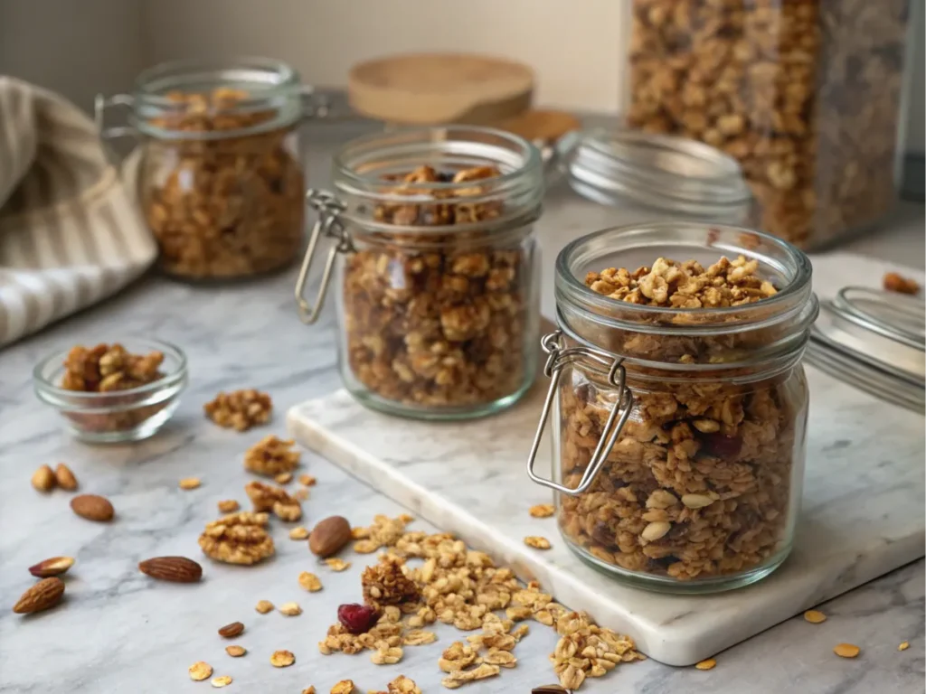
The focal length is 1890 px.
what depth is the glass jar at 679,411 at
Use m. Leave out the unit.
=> 0.67
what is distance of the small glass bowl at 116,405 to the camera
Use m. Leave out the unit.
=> 0.81
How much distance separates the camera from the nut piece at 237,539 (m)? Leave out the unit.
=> 0.74
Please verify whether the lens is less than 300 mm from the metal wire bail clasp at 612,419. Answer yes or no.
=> No.
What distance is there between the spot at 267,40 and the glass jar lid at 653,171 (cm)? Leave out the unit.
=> 35
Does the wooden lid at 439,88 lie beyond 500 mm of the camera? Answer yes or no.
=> Yes.
